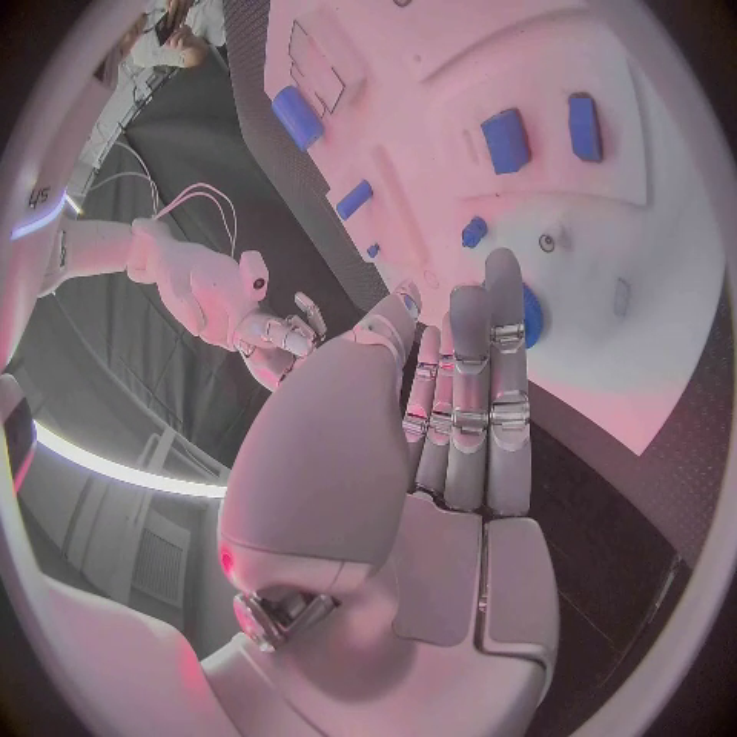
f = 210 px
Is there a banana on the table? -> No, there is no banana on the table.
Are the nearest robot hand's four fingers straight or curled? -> Mostly straight
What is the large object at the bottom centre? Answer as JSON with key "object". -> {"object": "robot hand"}
Not the pixel distance, the real one: how far is the spot at pixel (427, 269) from the spot at pixel (458, 168) (millimeters)? -> 133
What's the depth to the spot at pixel (366, 272) (millimeters)? -> 424
distance camera the point near (532, 318)
Give it in millimeters. -> 130
